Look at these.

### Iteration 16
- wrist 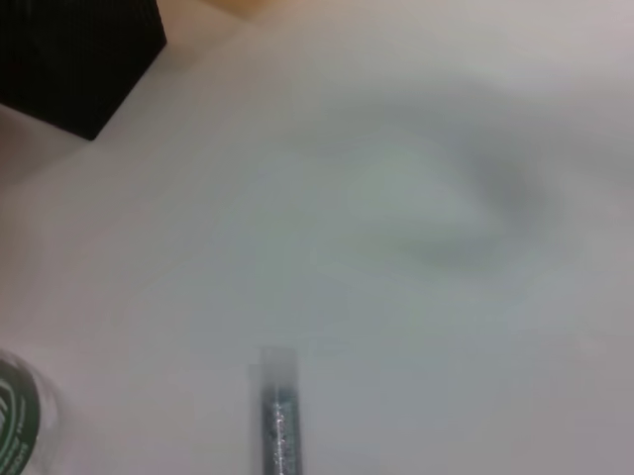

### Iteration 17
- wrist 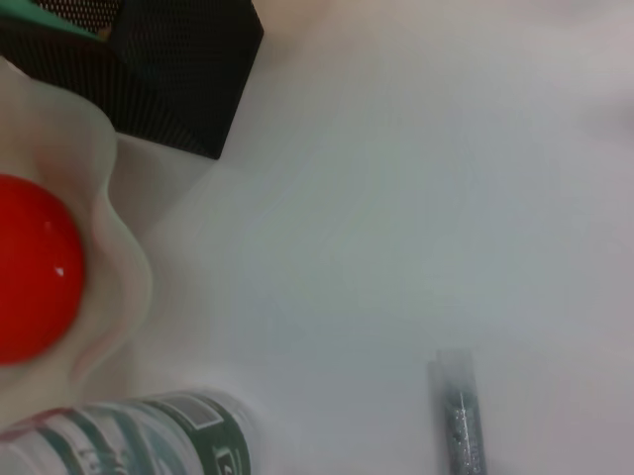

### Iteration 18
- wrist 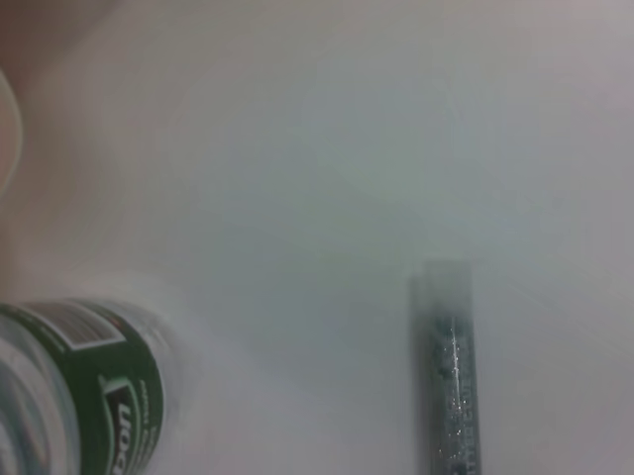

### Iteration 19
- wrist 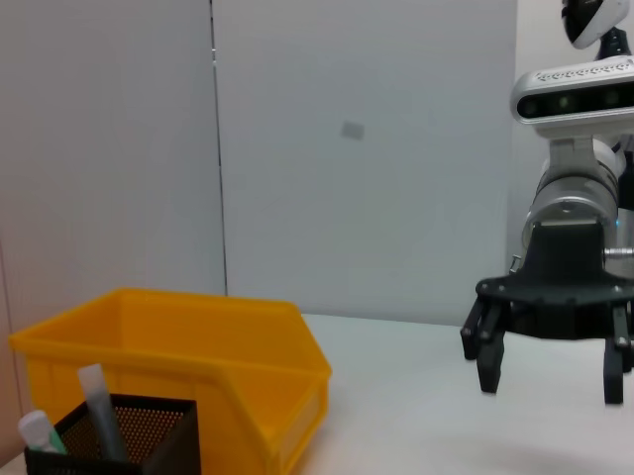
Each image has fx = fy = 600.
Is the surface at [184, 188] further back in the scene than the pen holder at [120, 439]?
yep
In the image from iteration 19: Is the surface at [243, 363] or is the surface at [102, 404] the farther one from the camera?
the surface at [243, 363]
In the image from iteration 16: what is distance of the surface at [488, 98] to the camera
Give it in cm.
31.3 centimetres
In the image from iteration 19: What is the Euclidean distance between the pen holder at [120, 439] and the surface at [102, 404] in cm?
2.8 centimetres
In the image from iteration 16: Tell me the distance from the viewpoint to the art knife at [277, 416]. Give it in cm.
23.7 centimetres
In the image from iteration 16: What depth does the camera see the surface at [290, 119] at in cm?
30.3 centimetres
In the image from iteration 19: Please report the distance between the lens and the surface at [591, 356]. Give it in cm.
71.4 centimetres
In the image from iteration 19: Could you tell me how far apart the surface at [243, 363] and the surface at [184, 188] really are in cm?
31.6 centimetres
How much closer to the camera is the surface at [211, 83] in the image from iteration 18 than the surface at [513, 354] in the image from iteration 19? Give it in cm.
51.5 centimetres
